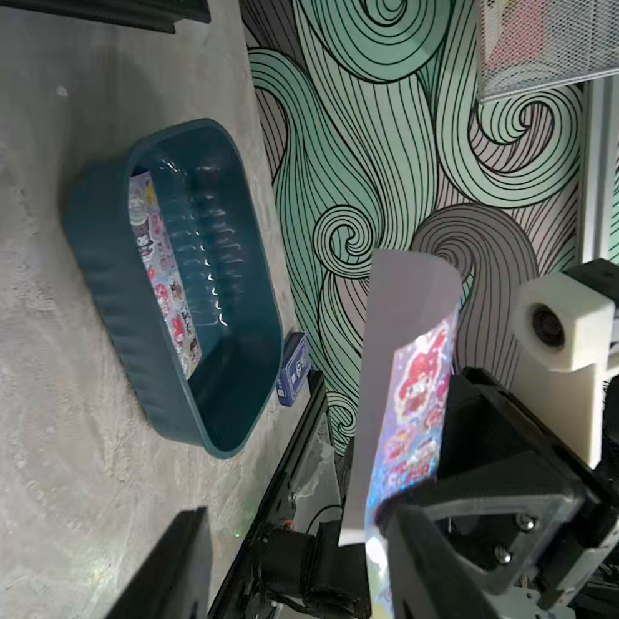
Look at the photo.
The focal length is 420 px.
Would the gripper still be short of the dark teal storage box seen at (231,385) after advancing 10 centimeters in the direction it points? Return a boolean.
True
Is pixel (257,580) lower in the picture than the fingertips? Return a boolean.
True.
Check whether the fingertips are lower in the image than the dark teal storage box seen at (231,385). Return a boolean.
True.
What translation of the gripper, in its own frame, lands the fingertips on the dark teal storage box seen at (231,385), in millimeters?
It's 66 millimeters to the left, 172 millimeters down and 257 millimeters forward.
